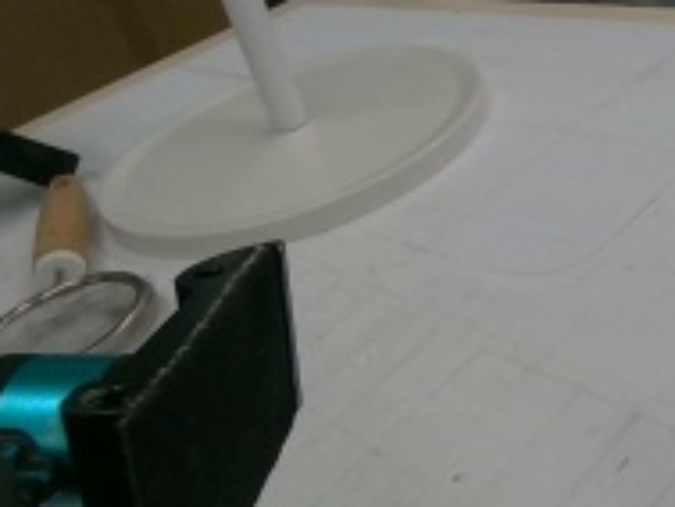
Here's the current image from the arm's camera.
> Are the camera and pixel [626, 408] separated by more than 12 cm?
Yes.
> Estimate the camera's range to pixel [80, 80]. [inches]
Around 79.8 in.
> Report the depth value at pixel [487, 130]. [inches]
Around 14.8 in.
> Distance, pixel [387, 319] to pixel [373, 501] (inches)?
Around 3.1 in.
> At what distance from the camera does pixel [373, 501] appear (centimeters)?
Around 21.0 cm.
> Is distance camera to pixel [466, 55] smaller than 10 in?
No.
